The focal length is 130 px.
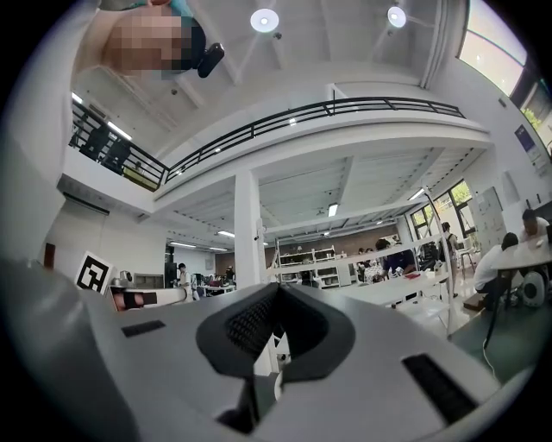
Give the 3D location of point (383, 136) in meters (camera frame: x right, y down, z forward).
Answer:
(1.257, -1.001, 1.168)

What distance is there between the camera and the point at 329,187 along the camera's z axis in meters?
2.641

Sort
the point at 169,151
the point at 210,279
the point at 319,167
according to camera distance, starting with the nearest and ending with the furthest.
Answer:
the point at 319,167 < the point at 169,151 < the point at 210,279

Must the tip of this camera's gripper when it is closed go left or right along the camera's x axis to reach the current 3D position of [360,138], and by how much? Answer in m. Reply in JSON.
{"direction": "right", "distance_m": 0.960}

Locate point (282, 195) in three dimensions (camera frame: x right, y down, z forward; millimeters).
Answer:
(70, -525, 2806)

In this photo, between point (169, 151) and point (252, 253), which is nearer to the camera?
point (252, 253)

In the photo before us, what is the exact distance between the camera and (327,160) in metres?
1.528

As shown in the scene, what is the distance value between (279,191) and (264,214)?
97.1cm

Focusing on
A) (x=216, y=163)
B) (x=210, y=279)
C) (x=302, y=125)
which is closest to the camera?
(x=302, y=125)

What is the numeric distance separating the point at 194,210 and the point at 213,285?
3.362 m

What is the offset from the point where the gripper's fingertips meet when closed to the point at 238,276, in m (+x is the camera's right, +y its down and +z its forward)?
(-0.400, 0.517, 1.105)

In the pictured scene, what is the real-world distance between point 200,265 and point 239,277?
4.943 metres

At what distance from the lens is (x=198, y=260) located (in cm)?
500.5

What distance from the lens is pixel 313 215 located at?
3574 millimetres

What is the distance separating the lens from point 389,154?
5.618 feet

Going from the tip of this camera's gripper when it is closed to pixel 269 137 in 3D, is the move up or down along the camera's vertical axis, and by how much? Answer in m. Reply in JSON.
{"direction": "up", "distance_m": 1.106}

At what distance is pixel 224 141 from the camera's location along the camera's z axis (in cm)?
233.5

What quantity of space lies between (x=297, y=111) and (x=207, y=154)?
2.030 metres

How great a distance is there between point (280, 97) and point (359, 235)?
5721mm

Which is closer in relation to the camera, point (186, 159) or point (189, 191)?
point (189, 191)

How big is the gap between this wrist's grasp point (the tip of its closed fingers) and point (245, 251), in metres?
1.238

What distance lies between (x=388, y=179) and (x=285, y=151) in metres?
2.630

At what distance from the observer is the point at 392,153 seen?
1.684 metres

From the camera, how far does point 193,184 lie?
6.193 feet

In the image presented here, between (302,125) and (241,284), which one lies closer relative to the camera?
(241,284)

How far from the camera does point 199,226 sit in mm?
3590

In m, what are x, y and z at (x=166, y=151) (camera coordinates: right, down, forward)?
(-3.667, -2.224, 3.187)
